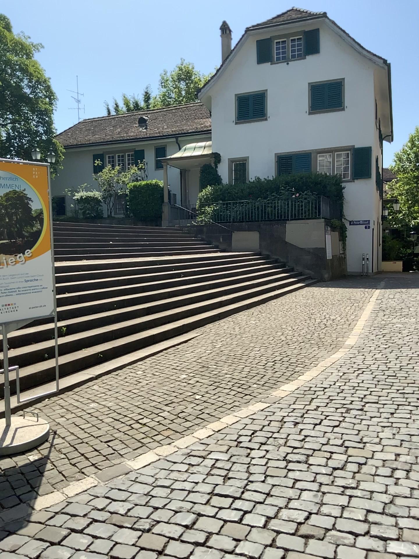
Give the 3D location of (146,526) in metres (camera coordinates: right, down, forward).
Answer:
(-0.36, 1.39, 2.61)

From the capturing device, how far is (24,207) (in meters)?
3.87

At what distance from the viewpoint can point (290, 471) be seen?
3.18 m

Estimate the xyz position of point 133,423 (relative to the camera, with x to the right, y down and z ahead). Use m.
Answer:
(-0.68, 1.28, 4.09)

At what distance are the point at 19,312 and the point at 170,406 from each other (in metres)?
1.62

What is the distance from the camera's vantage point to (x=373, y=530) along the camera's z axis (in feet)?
8.18

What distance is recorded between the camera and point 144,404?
4.45 meters

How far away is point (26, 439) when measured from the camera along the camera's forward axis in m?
3.68

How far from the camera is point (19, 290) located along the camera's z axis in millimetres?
3869

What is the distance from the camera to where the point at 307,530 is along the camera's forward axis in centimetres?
253

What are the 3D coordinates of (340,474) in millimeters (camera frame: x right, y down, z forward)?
(867, 1305, 3102)

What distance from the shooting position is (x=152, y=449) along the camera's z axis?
3664 mm

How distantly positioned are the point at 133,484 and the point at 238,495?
722 millimetres

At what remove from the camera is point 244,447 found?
3.60m
